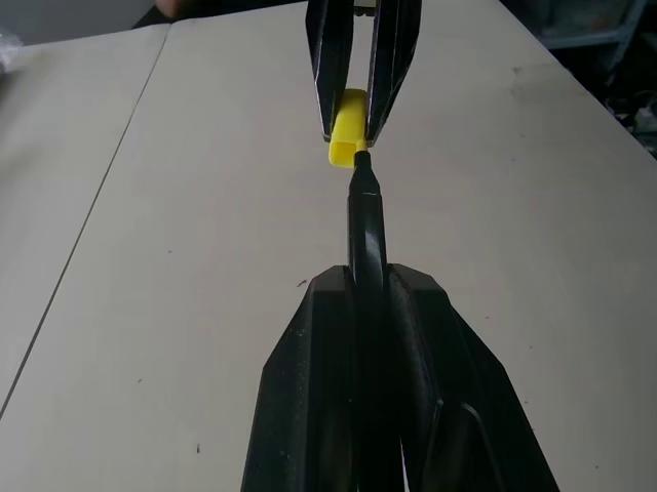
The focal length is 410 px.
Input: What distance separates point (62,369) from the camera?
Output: About 20.8 cm
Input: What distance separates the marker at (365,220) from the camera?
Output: About 9.9 cm
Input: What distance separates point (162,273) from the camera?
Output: About 24.0 cm
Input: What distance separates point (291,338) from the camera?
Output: About 7.0 cm
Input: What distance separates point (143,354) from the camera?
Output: About 20.7 cm
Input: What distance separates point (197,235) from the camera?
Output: About 25.6 cm
